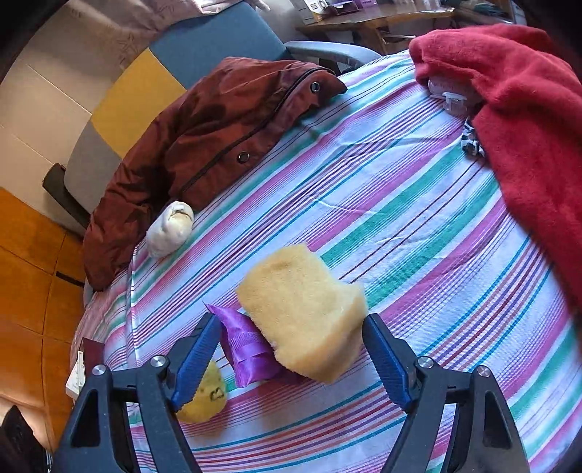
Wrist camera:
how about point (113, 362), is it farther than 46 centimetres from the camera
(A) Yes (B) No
B
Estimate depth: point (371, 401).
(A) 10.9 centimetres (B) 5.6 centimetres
A
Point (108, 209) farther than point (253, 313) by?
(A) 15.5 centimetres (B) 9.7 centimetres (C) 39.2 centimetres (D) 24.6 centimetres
A
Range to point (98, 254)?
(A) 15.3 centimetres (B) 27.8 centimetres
B
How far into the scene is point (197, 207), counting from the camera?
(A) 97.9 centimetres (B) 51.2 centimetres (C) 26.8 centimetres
C
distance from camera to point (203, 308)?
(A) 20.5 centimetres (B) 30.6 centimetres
A
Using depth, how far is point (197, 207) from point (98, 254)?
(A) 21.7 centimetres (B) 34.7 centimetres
A
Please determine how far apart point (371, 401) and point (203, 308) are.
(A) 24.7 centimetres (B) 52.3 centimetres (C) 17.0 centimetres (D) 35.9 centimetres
C
